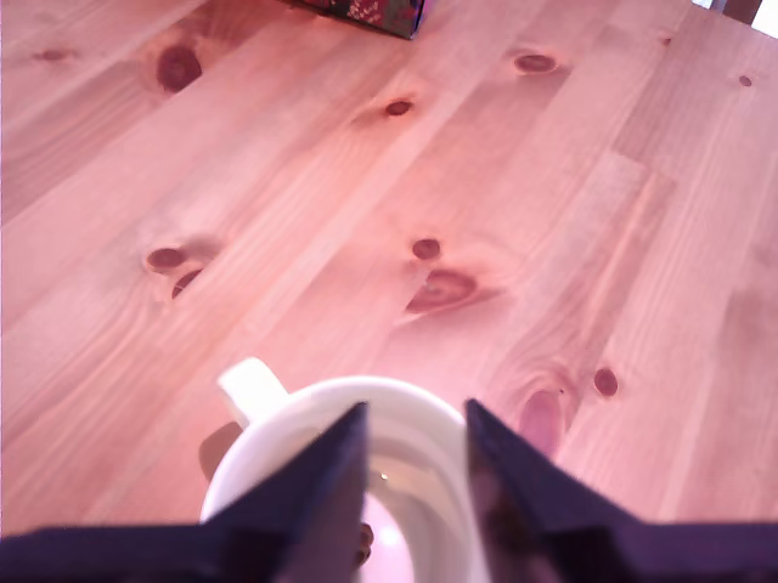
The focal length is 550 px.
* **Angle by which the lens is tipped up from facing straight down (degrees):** 31
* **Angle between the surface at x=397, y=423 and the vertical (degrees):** 25
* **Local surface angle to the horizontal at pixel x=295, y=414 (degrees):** 58
